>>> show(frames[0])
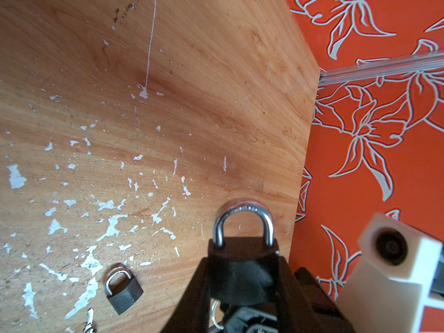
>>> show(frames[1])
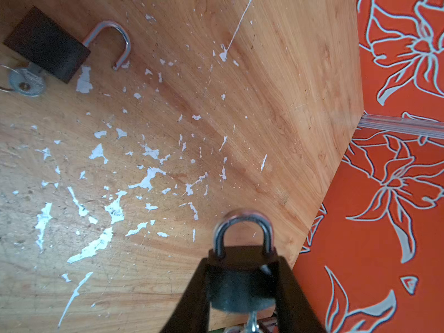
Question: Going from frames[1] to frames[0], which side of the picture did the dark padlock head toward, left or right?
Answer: left

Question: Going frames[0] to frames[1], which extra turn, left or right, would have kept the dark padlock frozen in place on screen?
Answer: right

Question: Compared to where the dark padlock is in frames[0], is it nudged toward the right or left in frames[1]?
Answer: right

